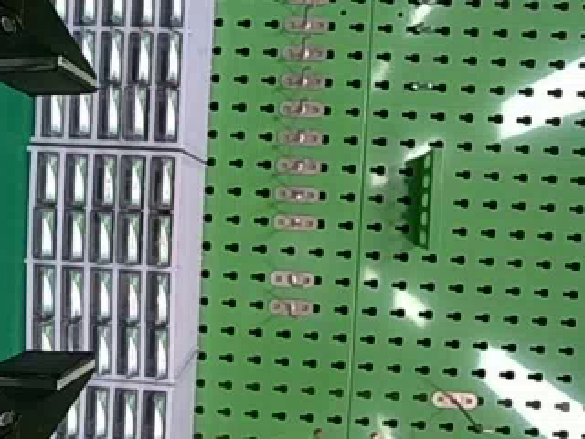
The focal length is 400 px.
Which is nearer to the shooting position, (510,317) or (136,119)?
(136,119)

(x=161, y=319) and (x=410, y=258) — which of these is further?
(x=410, y=258)

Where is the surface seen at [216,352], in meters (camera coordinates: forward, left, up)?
(0.704, 0.137, -0.239)

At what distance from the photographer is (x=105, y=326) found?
551 mm

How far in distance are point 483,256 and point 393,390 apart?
0.930ft

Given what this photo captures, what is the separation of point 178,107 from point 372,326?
0.484 m

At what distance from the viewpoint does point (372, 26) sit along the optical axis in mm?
696

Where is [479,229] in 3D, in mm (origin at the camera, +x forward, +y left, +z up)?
(697, -326, -18)

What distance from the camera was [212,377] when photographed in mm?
704

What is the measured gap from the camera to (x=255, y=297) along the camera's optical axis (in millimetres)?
701

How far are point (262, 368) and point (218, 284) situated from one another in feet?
0.559

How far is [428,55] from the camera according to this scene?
0.696 metres

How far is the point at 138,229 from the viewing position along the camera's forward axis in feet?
1.780

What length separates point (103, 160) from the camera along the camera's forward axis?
546 millimetres

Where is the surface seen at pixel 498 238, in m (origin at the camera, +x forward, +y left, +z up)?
(0.698, -0.358, -0.034)

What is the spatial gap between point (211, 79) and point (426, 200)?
16.85 inches

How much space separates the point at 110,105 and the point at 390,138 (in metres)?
0.453

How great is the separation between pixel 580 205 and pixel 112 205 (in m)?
0.769

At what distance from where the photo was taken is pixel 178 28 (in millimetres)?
545

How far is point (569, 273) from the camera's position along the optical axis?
2.287 ft

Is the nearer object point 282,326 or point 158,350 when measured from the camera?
point 158,350
